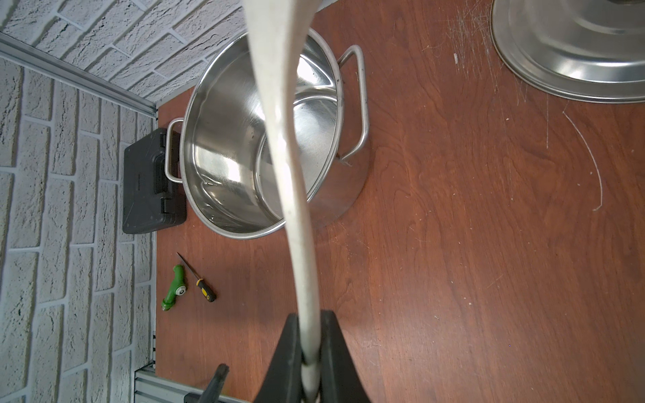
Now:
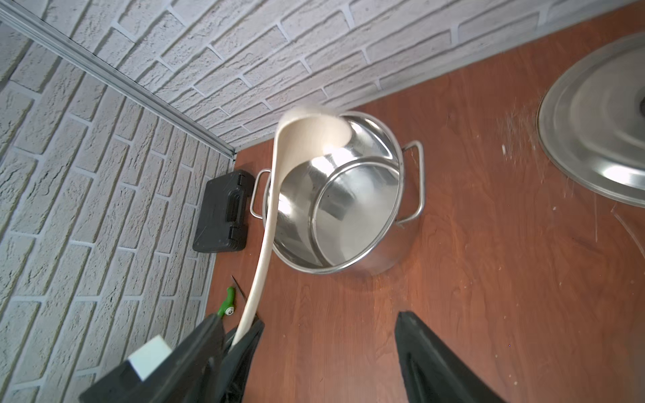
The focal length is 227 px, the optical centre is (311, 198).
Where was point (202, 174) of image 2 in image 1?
[116, 141]
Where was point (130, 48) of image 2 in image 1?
out of view
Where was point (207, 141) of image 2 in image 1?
[114, 97]
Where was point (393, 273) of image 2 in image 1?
[348, 219]
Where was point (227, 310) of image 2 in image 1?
[177, 291]
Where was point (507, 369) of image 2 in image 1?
[462, 292]
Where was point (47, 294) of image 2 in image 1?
out of view
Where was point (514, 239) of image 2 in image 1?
[467, 160]
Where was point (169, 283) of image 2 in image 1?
[102, 275]
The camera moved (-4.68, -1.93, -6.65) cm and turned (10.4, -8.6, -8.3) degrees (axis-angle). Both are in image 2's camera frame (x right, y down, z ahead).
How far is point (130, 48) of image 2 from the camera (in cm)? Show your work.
Match in image 1: out of view, so can't triangulate
Estimated depth ≈ 53.1 cm
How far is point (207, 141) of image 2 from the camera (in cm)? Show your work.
Match in image 1: (114, 97)
Lens distortion: small, but non-square pixels can throw off triangulation
Estimated depth ≈ 83.1 cm
